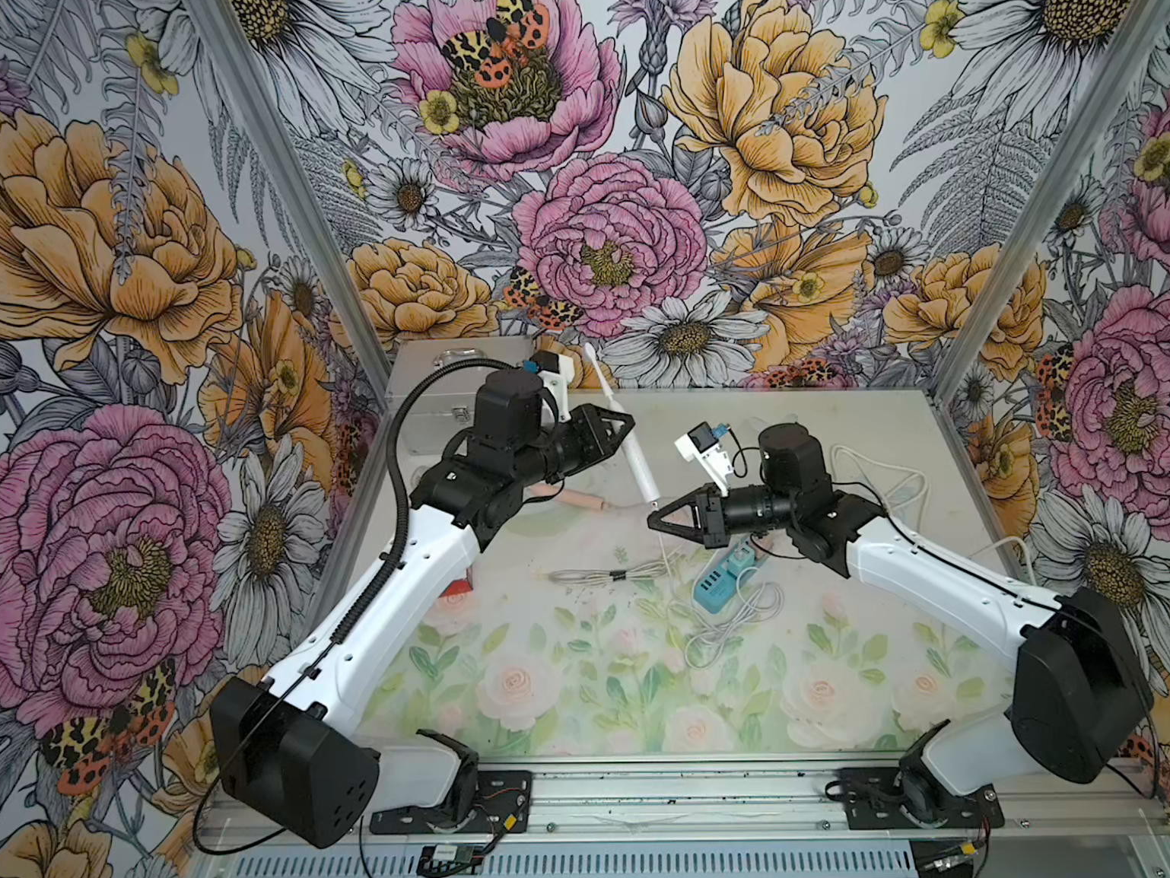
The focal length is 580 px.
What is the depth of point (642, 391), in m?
1.280
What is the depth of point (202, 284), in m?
0.737
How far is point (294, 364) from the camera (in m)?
0.942
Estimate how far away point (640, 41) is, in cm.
78.9
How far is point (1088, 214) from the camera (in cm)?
86.8
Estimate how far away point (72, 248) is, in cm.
57.2
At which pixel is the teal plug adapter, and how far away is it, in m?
(741, 560), 0.900 m
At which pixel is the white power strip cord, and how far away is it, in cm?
(914, 472), 109.2 cm
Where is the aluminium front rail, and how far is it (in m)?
(586, 809), 0.763 m
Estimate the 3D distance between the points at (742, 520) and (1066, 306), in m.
0.670
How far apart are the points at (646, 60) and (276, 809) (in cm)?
92.7
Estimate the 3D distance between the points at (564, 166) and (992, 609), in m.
0.831
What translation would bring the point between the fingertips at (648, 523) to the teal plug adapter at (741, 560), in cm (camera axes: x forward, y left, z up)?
15.8, -14.5, -7.9
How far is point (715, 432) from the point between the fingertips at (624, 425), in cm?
11.9
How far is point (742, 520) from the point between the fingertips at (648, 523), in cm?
12.3
